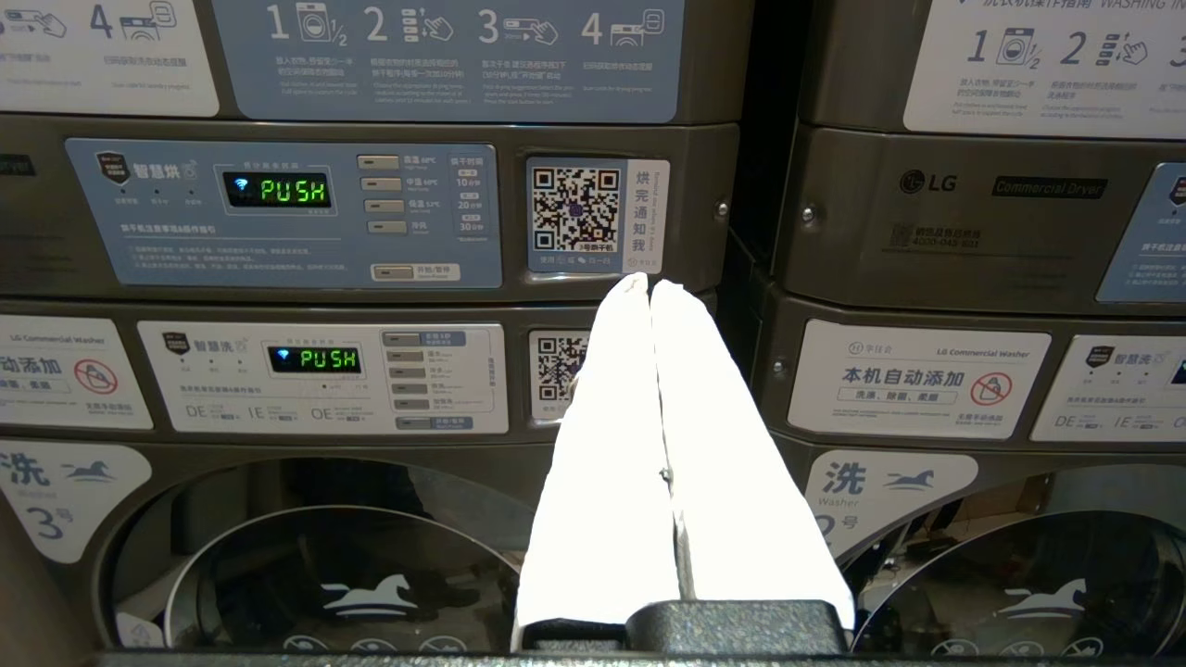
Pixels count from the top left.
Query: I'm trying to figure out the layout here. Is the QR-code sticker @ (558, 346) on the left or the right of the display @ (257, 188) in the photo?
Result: right
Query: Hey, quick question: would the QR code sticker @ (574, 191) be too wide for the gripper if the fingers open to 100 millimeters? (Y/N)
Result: N.
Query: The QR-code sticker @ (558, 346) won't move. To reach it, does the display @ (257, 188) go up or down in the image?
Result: down
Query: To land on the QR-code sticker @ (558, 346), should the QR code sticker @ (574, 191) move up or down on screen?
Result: down
